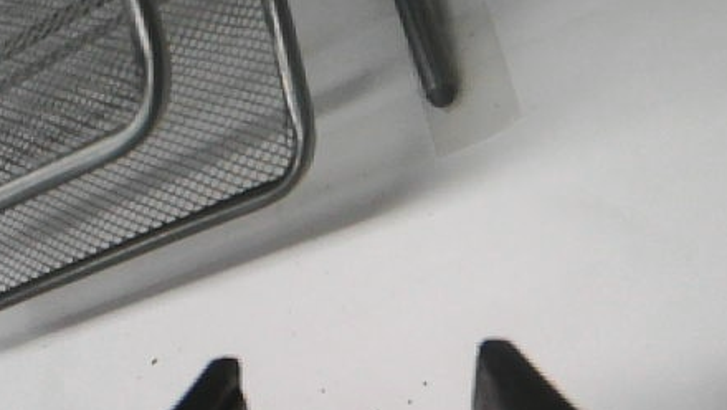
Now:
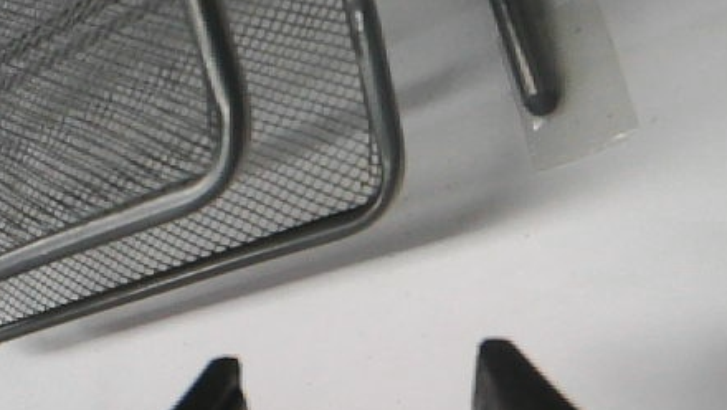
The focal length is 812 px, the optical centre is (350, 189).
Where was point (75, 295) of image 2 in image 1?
[24, 277]
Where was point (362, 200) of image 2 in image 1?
[280, 171]
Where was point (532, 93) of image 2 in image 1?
[433, 87]
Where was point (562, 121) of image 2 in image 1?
[458, 112]
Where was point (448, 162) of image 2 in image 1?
[364, 153]
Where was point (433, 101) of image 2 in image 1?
[352, 101]
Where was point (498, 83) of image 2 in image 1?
[406, 82]
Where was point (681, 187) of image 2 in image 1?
[556, 163]
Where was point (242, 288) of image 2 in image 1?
[181, 278]
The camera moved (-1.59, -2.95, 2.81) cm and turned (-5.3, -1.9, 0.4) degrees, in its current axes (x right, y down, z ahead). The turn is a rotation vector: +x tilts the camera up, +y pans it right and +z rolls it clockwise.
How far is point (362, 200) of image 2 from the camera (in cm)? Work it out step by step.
In image 1: (280, 171)
Lens distortion: small
Corrected for the turn = (280, 171) rotated by (5.3, 1.9, -0.4) degrees = (306, 96)
Disparity in y = 96 - 200 = -104 px
Pixels from centre = 96 - 189 = -93 px
Depth = (focal length · move down - pixels from centre · move ahead) / disparity = (812 · (-2.95) - (-93) · 2.81) / (-104) = (-2395.4 - (-261.33)) / (-104) = -2134.07 / (-104) = 20.5 cm
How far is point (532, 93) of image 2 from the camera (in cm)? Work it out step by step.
In image 1: (433, 87)
Lens distortion: small
Corrected for the turn = (433, 87) rotated by (5.3, 1.9, -0.4) degrees = (461, 8)
Disparity in y = 8 - 93 = -85 px
Pixels from centre = 8 - 189 = -181 px
Depth = (focal length · move down - pixels from centre · move ahead) / disparity = (812 · (-2.95) - (-181) · 2.81) / (-85) = (-2395.4 - (-508.61)) / (-85) = -1886.79 / (-85) = 22.2 cm
